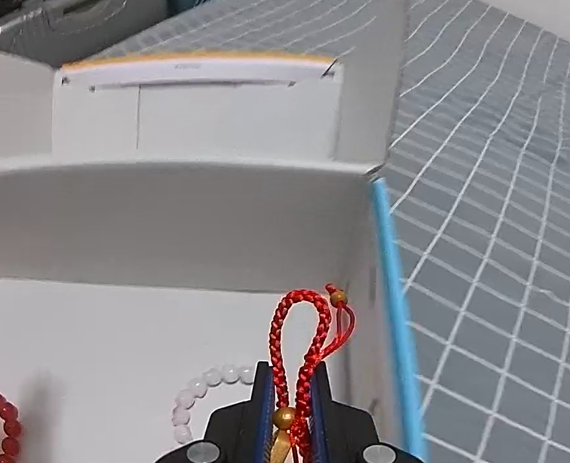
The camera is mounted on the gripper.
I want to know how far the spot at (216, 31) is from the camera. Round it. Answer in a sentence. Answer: The depth is 29in.
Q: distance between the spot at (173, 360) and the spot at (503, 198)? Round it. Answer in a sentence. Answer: That's roughly 15in.
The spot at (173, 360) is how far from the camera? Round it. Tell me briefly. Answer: Approximately 10in.
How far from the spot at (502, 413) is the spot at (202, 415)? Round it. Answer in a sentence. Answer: I get 8in.
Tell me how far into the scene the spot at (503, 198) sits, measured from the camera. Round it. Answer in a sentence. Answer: The depth is 16in.
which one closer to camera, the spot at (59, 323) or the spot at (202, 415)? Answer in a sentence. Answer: The spot at (202, 415) is closer.
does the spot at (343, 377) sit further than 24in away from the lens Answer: no
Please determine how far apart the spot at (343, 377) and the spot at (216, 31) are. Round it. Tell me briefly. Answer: Looks like 29in.
